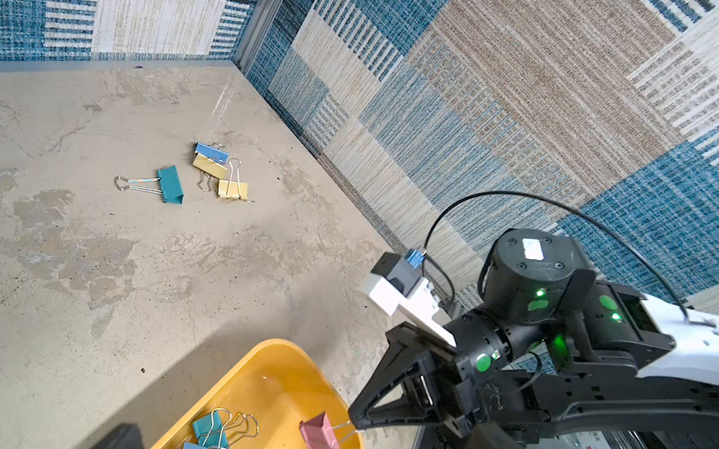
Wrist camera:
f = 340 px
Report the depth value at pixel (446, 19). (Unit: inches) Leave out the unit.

24.6

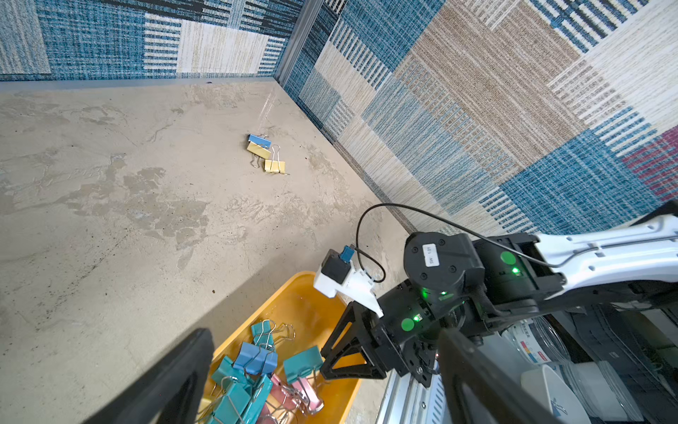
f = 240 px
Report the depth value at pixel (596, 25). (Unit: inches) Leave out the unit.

16.5

